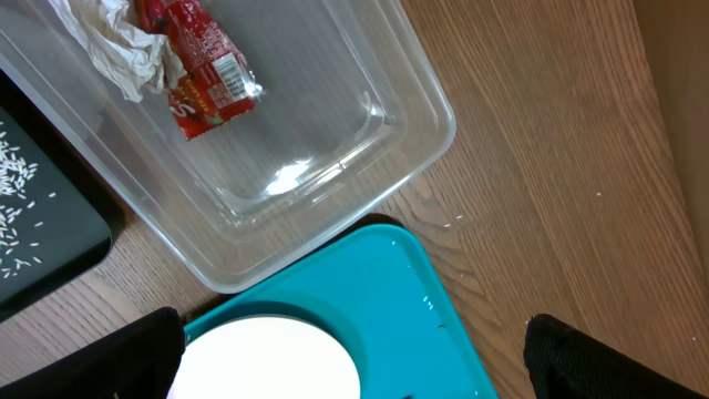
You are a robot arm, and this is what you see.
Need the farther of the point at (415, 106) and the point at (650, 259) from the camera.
the point at (650, 259)
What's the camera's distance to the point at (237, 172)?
0.304 meters
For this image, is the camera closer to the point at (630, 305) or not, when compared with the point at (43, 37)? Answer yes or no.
no
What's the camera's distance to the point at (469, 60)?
0.322 meters
